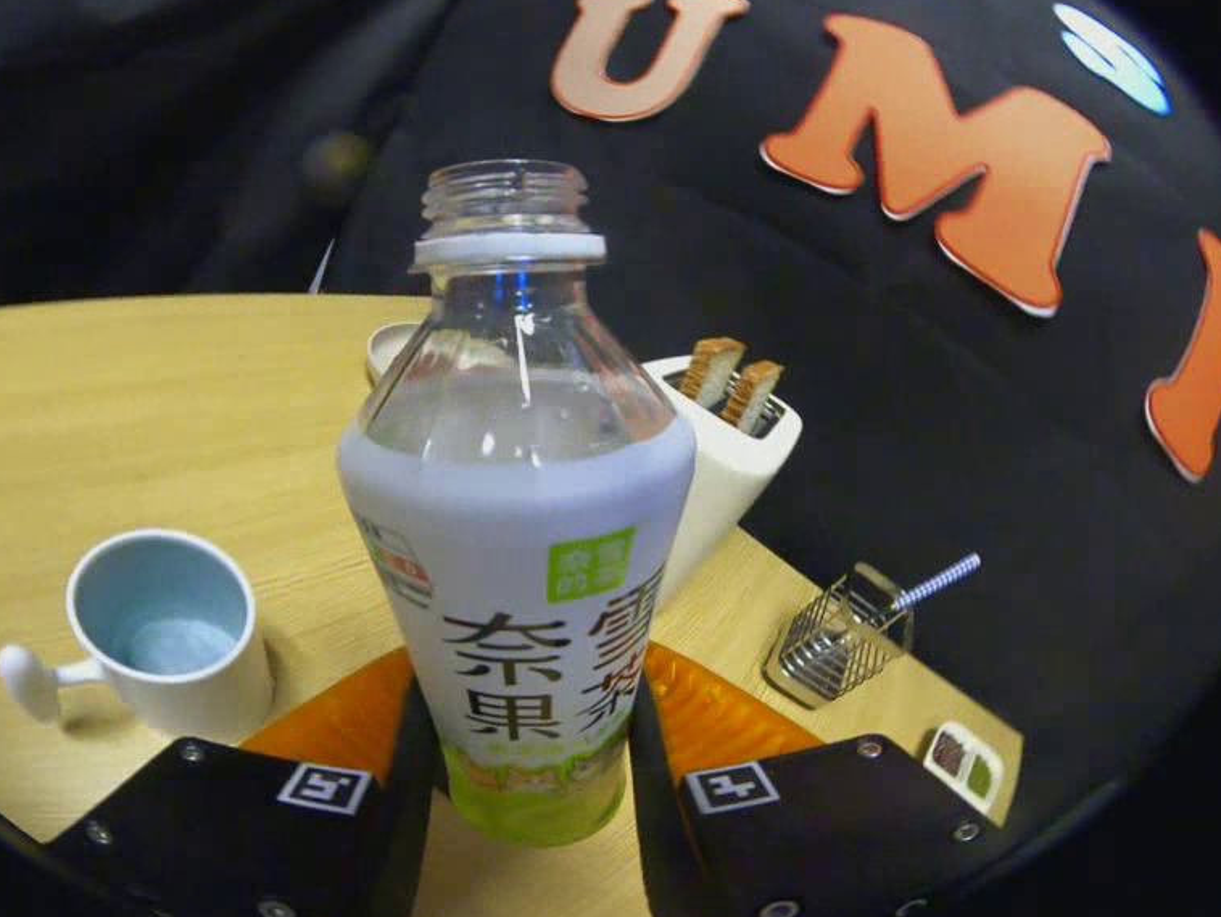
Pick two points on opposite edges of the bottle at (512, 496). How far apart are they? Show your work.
Real span ≈ 5.2 cm
Edges: (339, 459), (674, 532)
Apparent span = √((674 - 339)² + (532 - 459)²) = 343 px
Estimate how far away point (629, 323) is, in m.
0.569
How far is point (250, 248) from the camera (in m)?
0.786
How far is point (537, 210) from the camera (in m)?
0.075
